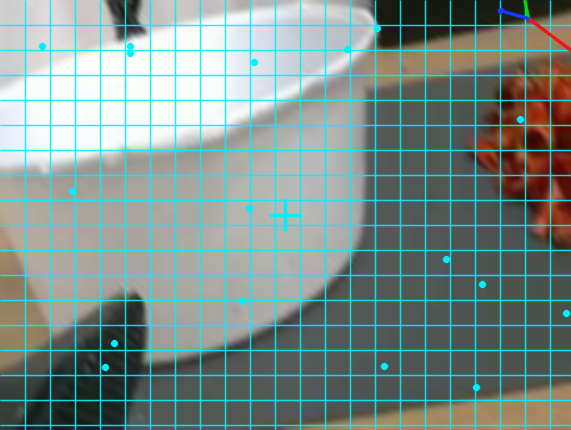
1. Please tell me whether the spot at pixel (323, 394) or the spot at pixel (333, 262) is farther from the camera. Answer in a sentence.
The spot at pixel (333, 262) is further.
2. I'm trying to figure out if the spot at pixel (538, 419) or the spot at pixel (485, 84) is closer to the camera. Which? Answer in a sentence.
The spot at pixel (538, 419) sits closer.
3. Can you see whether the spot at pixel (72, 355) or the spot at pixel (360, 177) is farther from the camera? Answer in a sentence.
I think the spot at pixel (360, 177).
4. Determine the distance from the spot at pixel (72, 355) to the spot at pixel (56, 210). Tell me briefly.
Estimated: 19.5 cm.
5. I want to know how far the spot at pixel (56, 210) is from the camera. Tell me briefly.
Approximately 28.3 cm.
